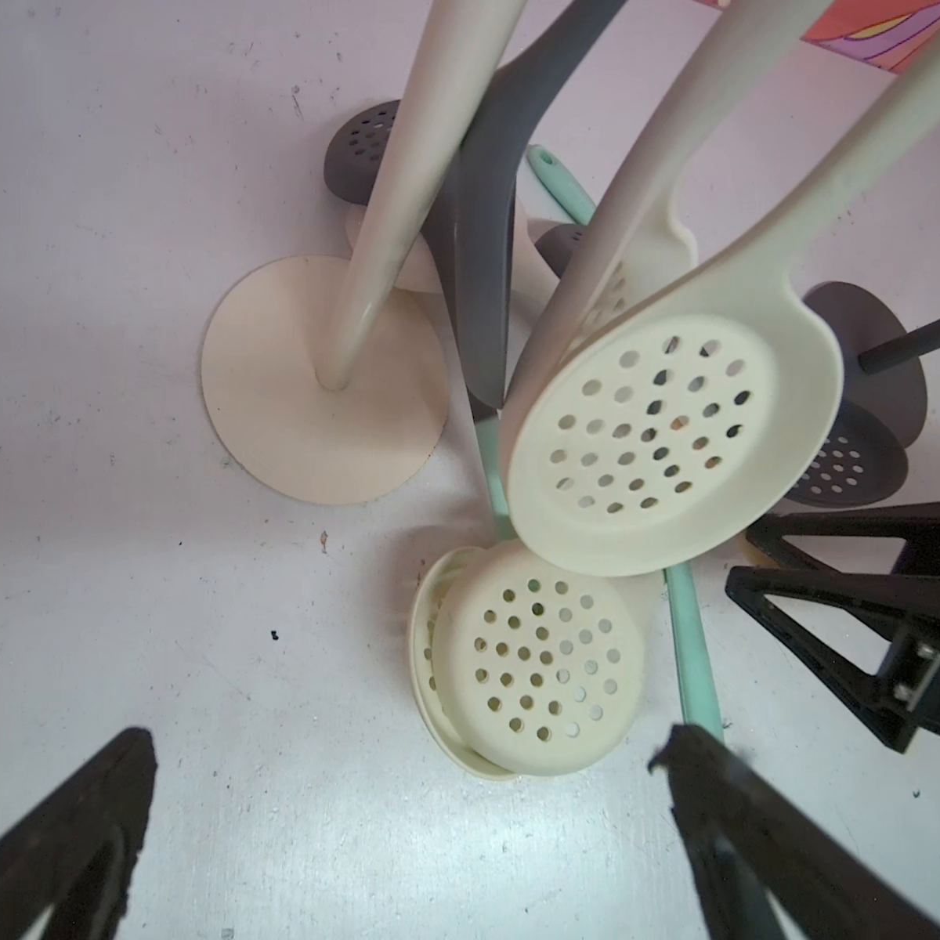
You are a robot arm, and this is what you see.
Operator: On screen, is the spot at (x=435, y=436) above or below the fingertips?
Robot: Above.
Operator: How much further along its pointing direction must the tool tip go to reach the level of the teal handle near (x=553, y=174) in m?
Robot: Approximately 0.363 metres.
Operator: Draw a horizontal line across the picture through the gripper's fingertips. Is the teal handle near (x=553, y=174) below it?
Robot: No.
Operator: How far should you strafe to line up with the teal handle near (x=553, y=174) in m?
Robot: Right: 0.105 metres.
